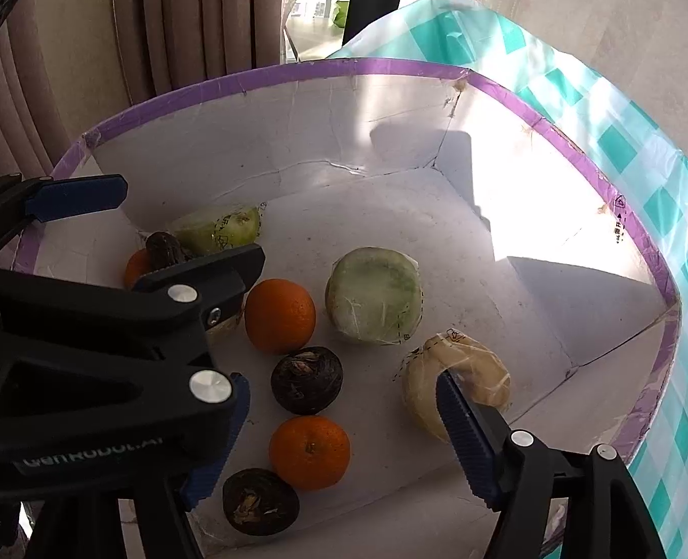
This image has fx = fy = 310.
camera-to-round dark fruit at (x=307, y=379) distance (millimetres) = 156
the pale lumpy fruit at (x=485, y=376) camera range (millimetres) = 154
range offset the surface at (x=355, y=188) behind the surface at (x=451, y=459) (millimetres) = 112
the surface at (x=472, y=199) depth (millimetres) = 266
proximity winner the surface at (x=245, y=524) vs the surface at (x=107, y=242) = surface at (x=245, y=524)
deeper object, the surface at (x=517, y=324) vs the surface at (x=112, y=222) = surface at (x=517, y=324)
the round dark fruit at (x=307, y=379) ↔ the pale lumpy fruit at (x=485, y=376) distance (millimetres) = 98
